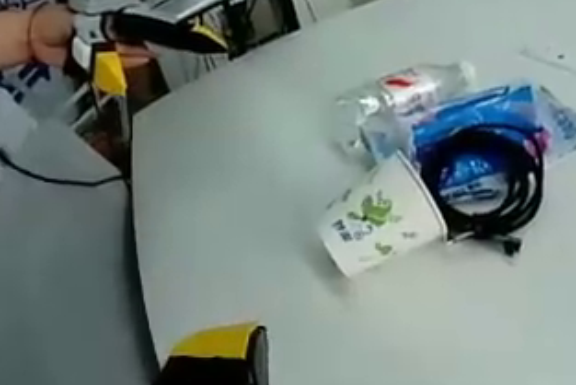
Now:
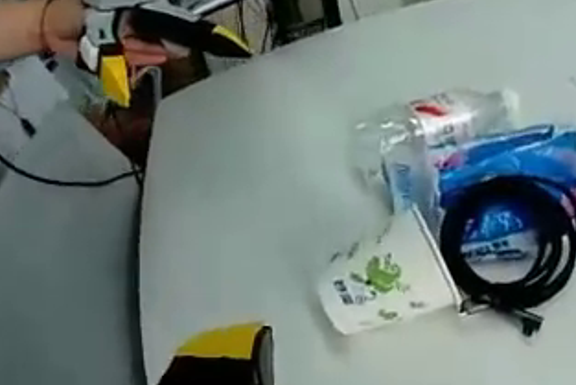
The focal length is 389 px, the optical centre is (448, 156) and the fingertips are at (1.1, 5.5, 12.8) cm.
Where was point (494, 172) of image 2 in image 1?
[460, 126]
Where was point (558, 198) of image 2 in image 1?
[520, 142]
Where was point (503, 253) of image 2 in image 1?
[477, 193]
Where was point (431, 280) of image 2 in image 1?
[420, 211]
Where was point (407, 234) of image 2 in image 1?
[395, 173]
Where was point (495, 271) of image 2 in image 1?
[473, 206]
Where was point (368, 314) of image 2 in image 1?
[366, 248]
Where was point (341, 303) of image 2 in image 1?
[341, 240]
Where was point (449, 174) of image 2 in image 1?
[422, 130]
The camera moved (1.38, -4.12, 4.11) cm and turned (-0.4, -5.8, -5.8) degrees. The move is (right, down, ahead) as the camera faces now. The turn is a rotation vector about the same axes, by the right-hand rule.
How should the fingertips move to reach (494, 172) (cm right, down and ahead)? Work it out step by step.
Same point in image 1: (460, 126)
Lens distortion: small
Without the rotation = (460, 126) rotated by (0.4, 5.8, 5.8) degrees = (503, 126)
Shift in y = 126 - 172 = -46 px
Pixels from centre = 126 - 156 = -30 px
Depth = (focal length * move down - pixels from centre * move ahead) / shift = (389 * (-4.12) - (-30) * 4.11) / (-46) = (-1602.68 - (-123.3)) / (-46) = -1479.38 / (-46) = 32.2 cm
Right of the camera = (x - centre x) * depth / focal length = (494 - 448) * 32.2 / 389 = 3.8 cm
Down from the camera = (y - centre y) * depth / focal length = (172 - 156) * 32.2 / 389 = 1.3 cm
Offset = (right, down, depth) - fingertips = (3.8, 1.3, 32.2) - (1.1, 5.5, 12.8) = (2.7, -4.2, 19.4) cm
Would the fingertips close on that exact spot? no
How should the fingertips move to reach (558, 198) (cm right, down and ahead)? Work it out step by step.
Same point in image 1: (520, 142)
Lens distortion: small
Without the rotation = (520, 142) rotated by (0.4, 5.8, 5.8) degrees = (563, 148)
Shift in y = 148 - 198 = -50 px
Pixels from centre = 148 - 156 = -8 px
Depth = (focal length * move down - pixels from centre * move ahead) / shift = (389 * (-4.12) - (-8) * 4.11) / (-50) = (-1602.68 - (-32.88)) / (-50) = -1569.8 / (-50) = 31.4 cm
Right of the camera ≈ 9.1 cm
Down from the camera ≈ 3.5 cm
Offset = (right, down, depth) - fingertips = (9.1, 3.5, 31.4) - (1.1, 5.5, 12.8) = (8.0, -2.0, 18.6) cm
Would the fingertips close on that exact spot? no
